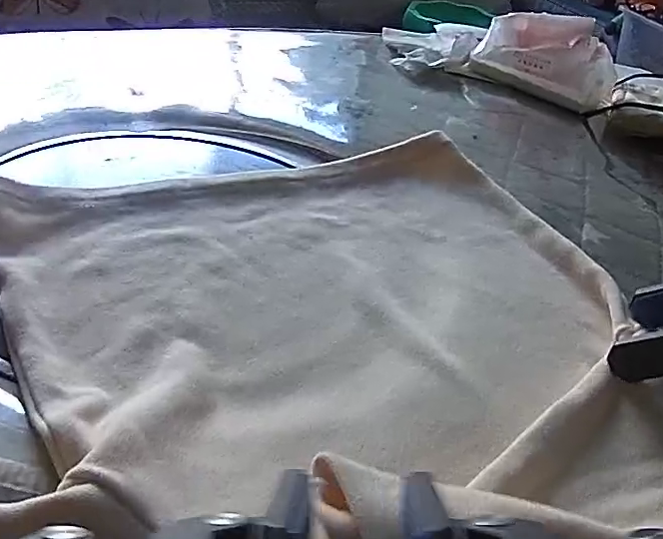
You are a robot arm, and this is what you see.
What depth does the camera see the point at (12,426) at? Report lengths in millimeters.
about 237 millimeters
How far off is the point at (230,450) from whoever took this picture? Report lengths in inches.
about 9 inches
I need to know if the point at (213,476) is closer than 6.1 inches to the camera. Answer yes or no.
no
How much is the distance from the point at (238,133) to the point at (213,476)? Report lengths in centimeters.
about 29 centimeters
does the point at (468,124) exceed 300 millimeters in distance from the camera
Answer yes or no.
yes
